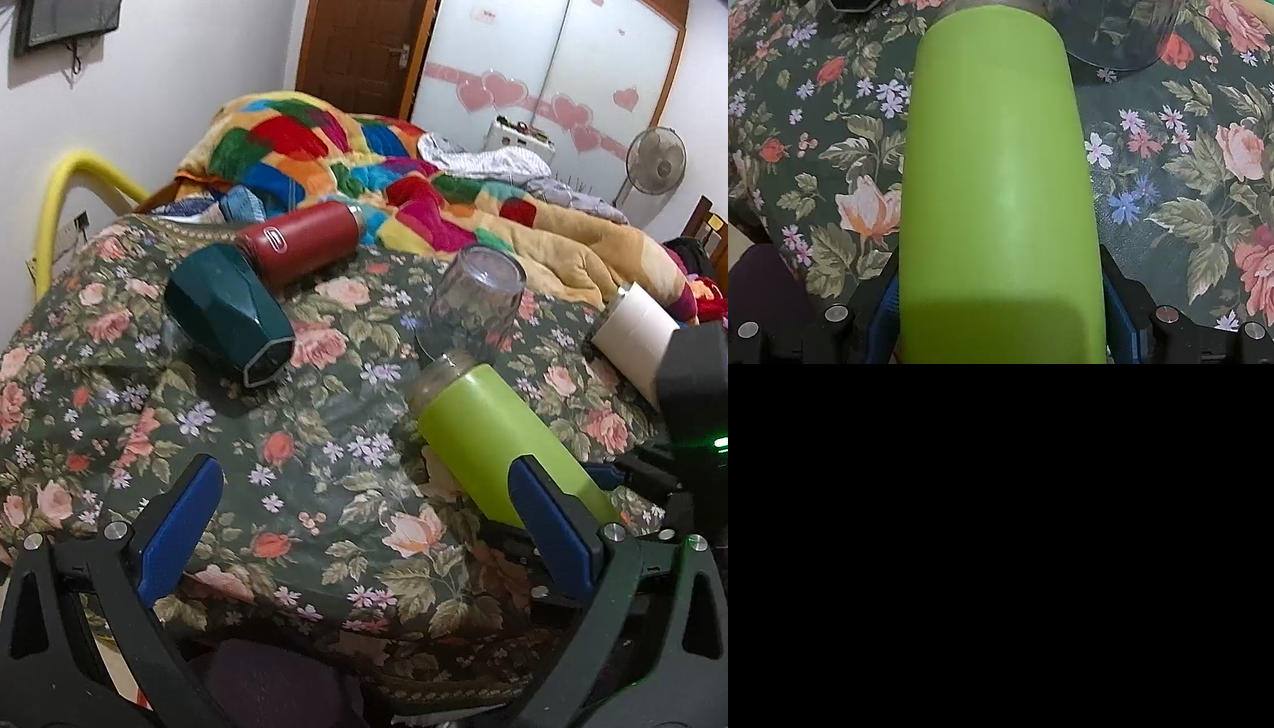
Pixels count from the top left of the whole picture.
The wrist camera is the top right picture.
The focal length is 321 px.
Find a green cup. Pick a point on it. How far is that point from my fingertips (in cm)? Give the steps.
Where the fingertips would meet: at (999, 260), depth ≈ 12.9 cm
Green cup: at (1002, 191), depth ≈ 7.8 cm
Forward = object depth − fingertip depth = 7.8 − 12.9 = -5.1 cm
Right of the fingertips ≈ 0.0 cm
Down from the fingertips ≈ -3.2 cm
Total distance = √(forward² + right² + down²) = √((-5.1)² + 0.0² + (-3.2)²) = 6.0 cm
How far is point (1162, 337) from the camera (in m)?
0.07
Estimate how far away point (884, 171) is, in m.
0.15
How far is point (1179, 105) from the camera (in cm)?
14.6
